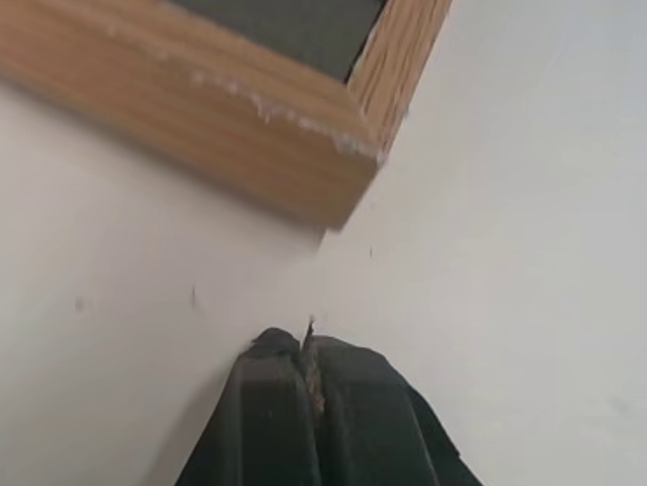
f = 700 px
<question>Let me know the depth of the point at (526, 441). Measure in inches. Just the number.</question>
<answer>4.1</answer>
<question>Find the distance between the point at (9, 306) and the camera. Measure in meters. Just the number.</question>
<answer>0.095</answer>
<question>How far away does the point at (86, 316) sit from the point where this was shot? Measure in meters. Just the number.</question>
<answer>0.098</answer>
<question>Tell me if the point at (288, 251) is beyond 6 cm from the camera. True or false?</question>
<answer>True</answer>
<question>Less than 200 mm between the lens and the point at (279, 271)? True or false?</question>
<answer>True</answer>
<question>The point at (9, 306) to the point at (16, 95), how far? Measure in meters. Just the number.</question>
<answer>0.036</answer>
